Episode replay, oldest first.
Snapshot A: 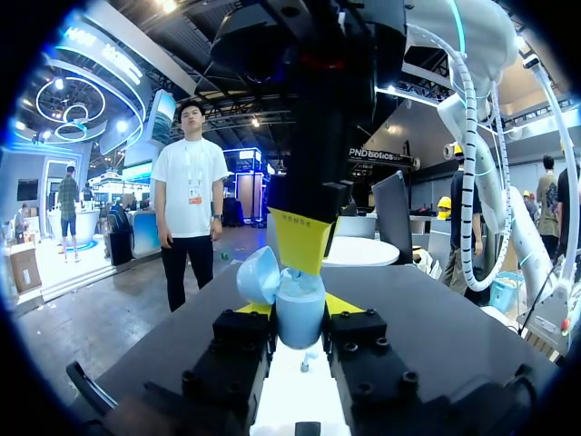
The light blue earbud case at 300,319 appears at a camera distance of 0.09 m.
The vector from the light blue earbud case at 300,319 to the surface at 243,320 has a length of 0.03 m.
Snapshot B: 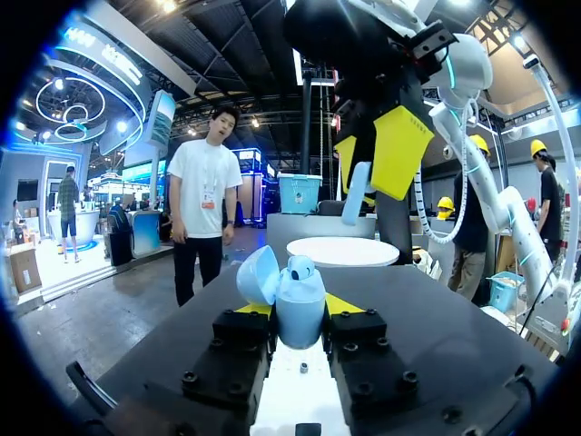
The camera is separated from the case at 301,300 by 0.08 m.
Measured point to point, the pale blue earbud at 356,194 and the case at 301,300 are 0.06 m apart.
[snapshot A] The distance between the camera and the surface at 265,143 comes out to 6.19 m.
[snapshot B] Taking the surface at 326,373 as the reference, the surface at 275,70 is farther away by 2.86 m.
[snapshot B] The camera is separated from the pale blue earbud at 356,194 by 0.08 m.
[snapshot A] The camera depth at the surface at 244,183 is 5.44 m.
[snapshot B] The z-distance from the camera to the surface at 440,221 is 1.70 m.
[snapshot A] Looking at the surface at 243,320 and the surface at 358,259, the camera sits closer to the surface at 243,320.
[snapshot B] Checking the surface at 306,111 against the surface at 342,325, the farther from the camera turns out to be the surface at 306,111.
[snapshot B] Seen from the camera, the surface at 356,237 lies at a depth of 1.41 m.
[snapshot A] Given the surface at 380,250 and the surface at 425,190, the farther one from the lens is the surface at 425,190.
